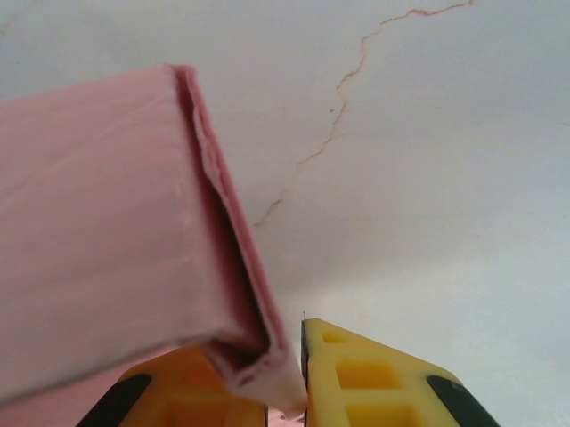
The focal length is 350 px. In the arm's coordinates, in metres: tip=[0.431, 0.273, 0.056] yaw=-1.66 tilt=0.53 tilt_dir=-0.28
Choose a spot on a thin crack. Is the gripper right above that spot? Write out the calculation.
Thin crack: at (419, 12)
Spot straight below the gripper: (276, 308)
Gap right in the picture ≈ 0.058 m
Gap up in the picture ≈ 0.119 m
Picture right, in the arm's axes = (cos(yaw), sin(yaw)) = (cos(-1.66), sin(-1.66)) = (-0.089, -0.996)
Picture up, in the arm's axes = (-sin(yaw), cos(yaw)) = (0.996, -0.089)
Move = gap right × picture right + gap up × picture up = 0.058 × (-0.089, -0.996) + 0.119 × (0.996, -0.089) = (0.113, -0.068) m
Target = tip + move = (0.431, 0.273) + (0.113, -0.068) = (0.544, 0.205) m
Length of the move = √(0.113² + (-0.068)²) = 0.132 m
Lined up (within 0.02 m)? 0.132 ≥ 0.02, so no
